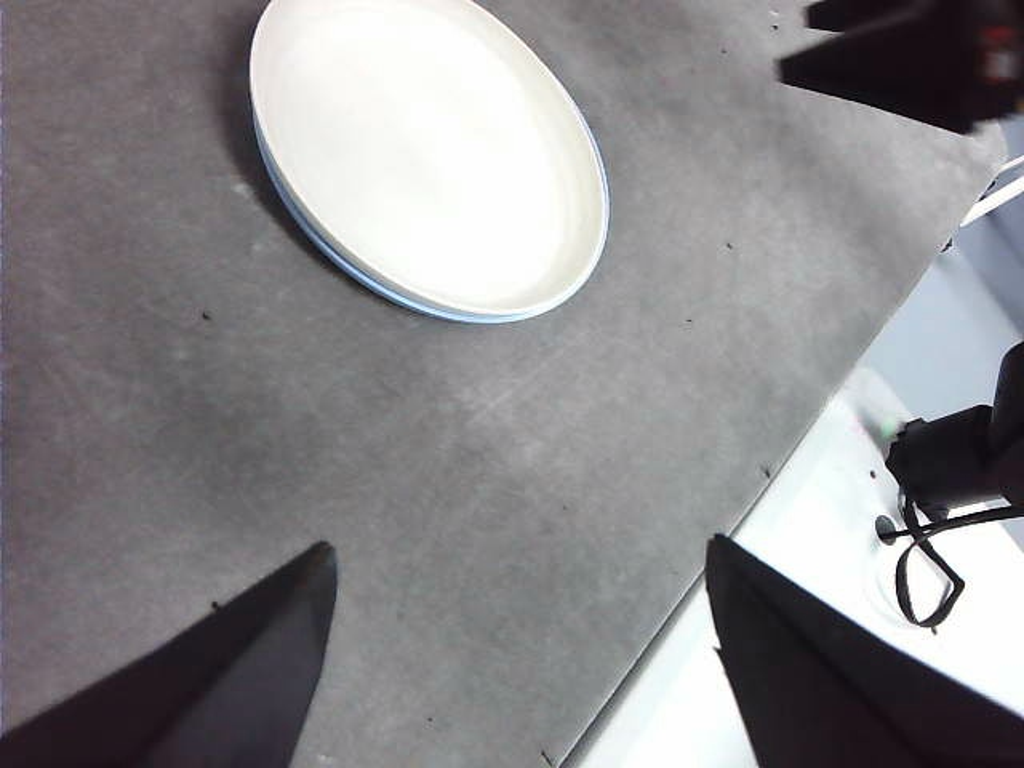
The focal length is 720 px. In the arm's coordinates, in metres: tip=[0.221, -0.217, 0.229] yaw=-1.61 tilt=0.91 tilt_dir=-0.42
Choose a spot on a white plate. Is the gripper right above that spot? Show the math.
White plate: pixel (432, 151)
Where the gripper would land: (305, 668)
Error right in the image ≈ 0.032 m
Error up in the image ≈ 0.268 m
Image right, in the arm's axes = (cos(yaw), sin(yaw)) = (cos(-1.61), sin(-1.61)) = (-0.039, -0.999)
Image up, in the arm's axes = (-sin(yaw), cos(yaw)) = (0.999, -0.039)
Move = error right × image right + error up × image up = 0.032 × (-0.039, -0.999) + 0.268 × (0.999, -0.039) = (0.266, -0.042) m
Goal = tip + move = (0.221, -0.217) + (0.266, -0.042) = (0.487, -0.259) m
Length of the move = √(0.266² + (-0.042)²) = 0.269 m
Lined up (within 0.02 m)? 0.269 ≥ 0.02, so no
